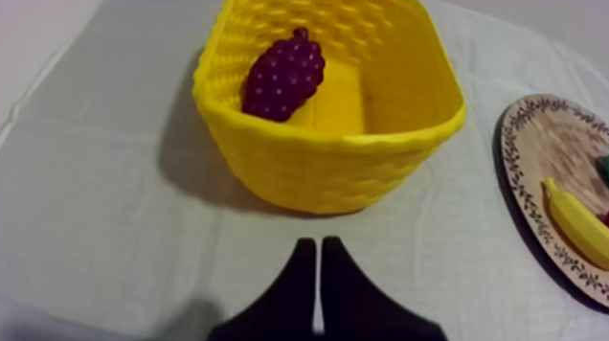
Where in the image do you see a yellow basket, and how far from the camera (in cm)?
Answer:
(332, 165), 23 centimeters
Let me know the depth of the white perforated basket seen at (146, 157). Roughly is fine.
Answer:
I don't see the white perforated basket anywhere in the frame.
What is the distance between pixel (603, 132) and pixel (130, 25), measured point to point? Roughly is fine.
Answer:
I'd say 72 centimeters.
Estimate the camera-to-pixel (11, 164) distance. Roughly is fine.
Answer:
Roughly 30 centimeters from the viewpoint.
